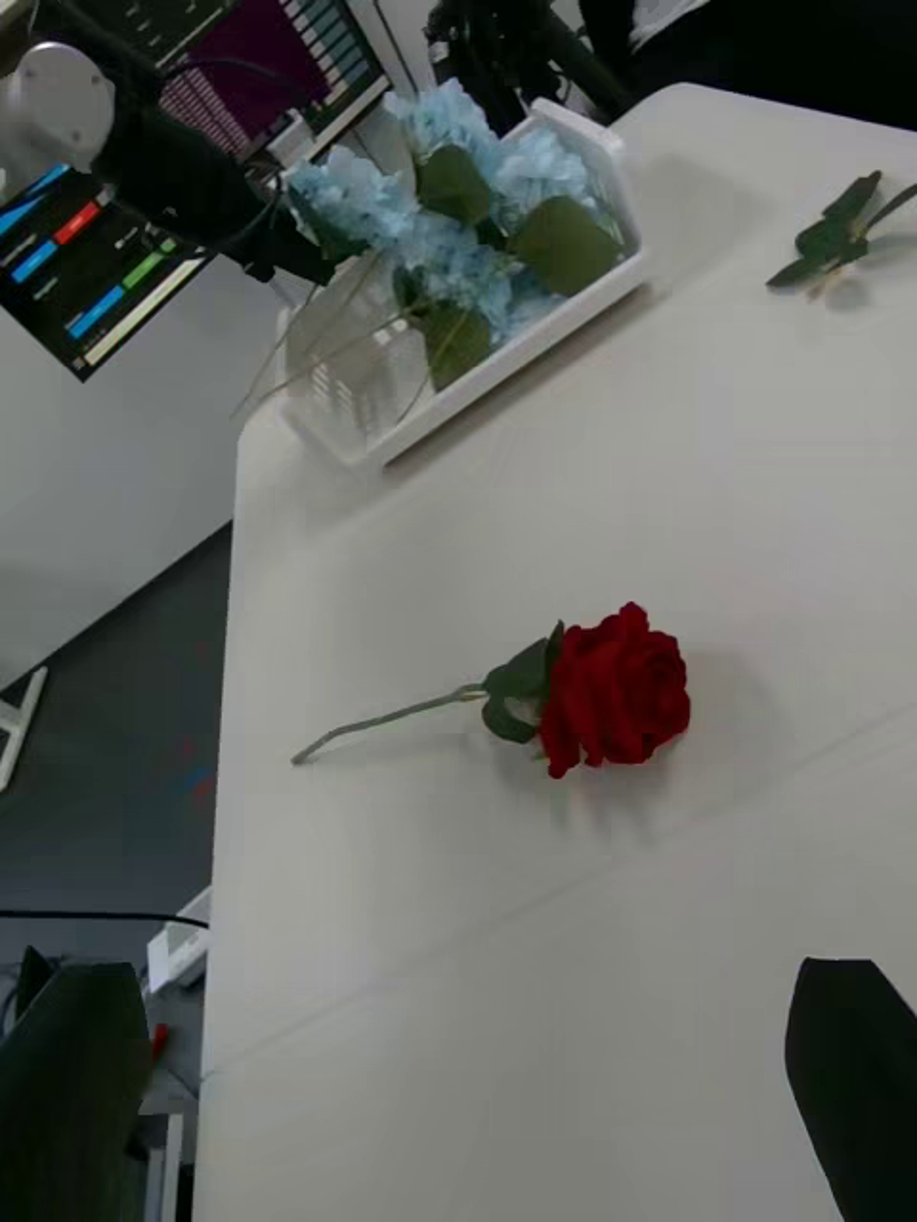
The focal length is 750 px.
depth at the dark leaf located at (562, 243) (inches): 27
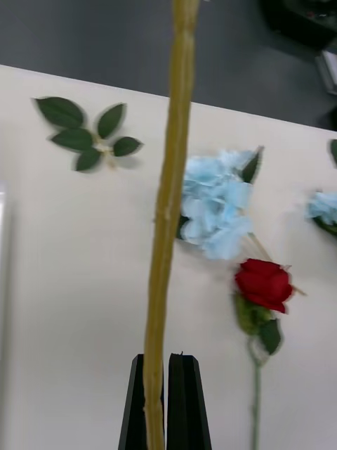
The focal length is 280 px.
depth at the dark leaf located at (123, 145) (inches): 15
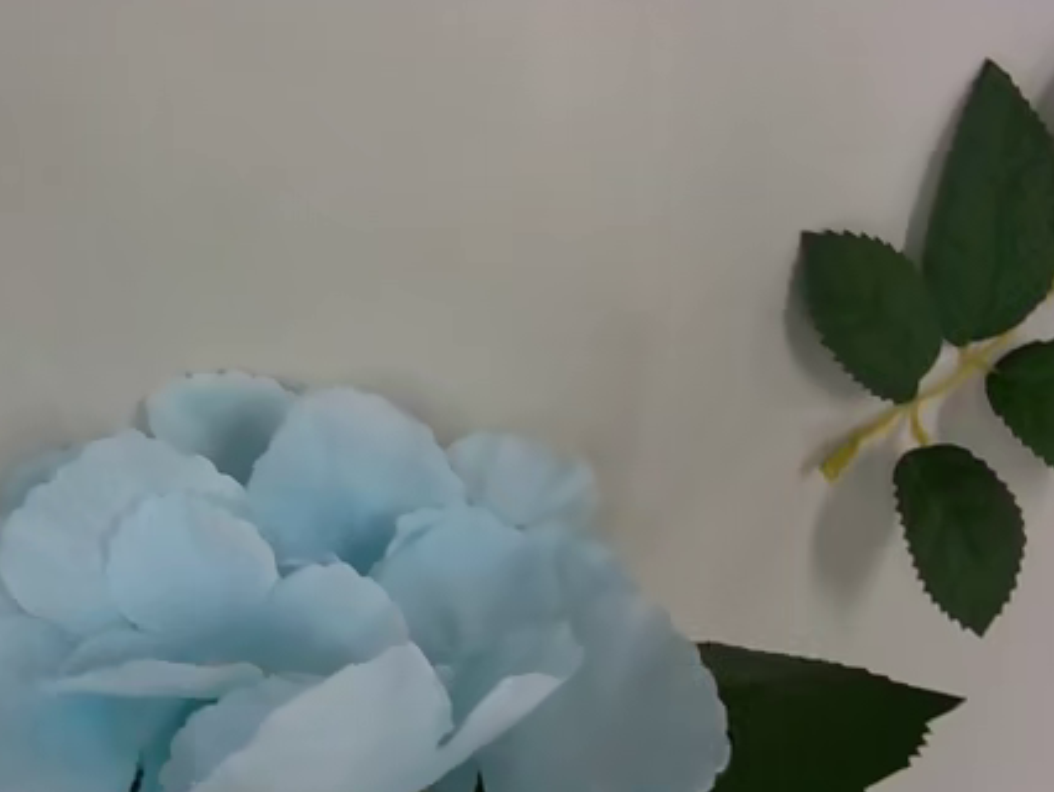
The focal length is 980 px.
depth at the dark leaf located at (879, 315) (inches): 8
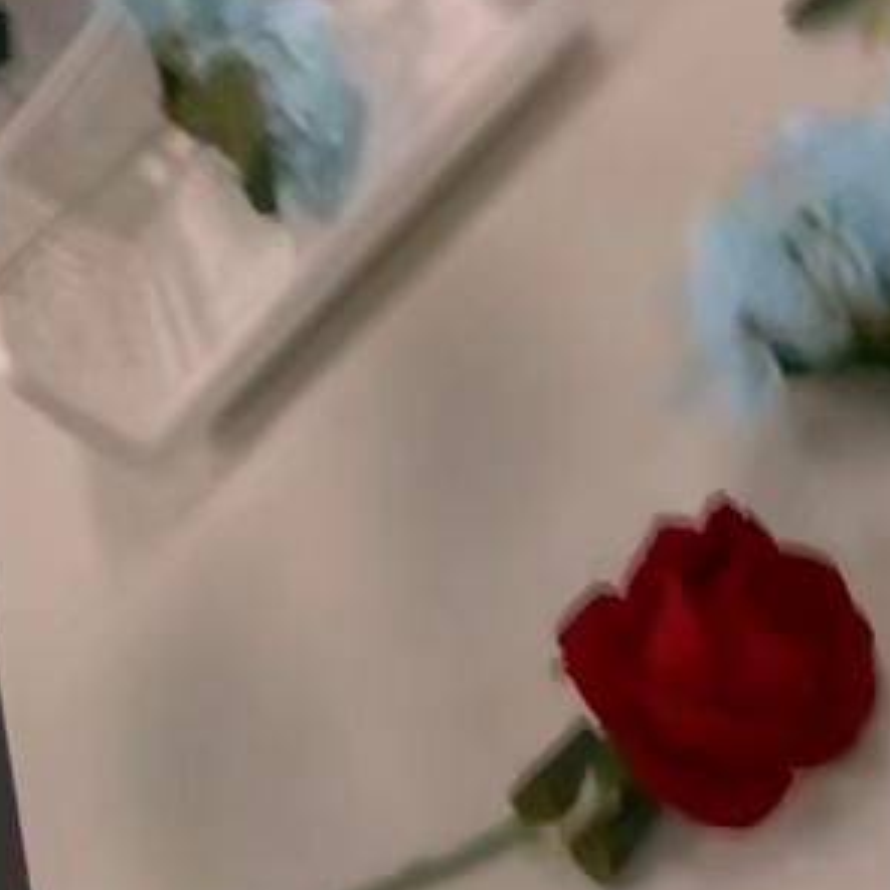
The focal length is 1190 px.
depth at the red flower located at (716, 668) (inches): 13
